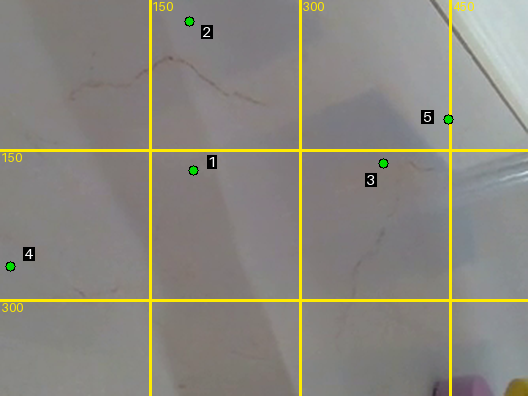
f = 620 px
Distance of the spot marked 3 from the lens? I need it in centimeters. 41.8
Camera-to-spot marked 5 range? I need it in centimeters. 57.4
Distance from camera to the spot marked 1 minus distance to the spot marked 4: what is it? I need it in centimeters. 8.2
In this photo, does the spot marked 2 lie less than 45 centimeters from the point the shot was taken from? yes
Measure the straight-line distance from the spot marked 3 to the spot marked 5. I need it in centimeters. 18.3
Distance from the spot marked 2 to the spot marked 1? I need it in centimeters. 7.2
